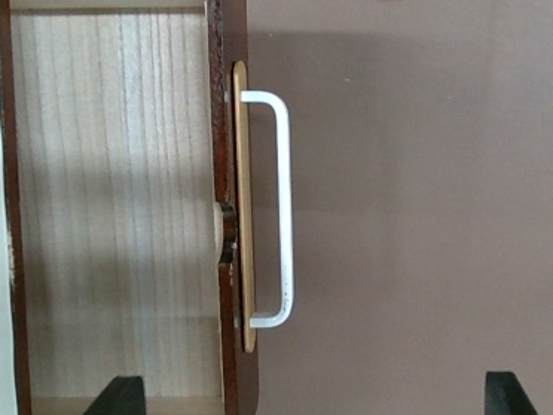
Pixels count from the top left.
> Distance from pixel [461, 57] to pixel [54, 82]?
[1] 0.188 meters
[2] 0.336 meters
[2]
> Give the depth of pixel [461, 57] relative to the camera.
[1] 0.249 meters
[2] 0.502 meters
[2]
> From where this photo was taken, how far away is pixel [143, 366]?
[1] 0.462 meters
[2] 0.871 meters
[1]
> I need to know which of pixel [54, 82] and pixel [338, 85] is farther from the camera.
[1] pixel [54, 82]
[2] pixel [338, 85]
[2]
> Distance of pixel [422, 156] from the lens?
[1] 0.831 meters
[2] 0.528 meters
[2]
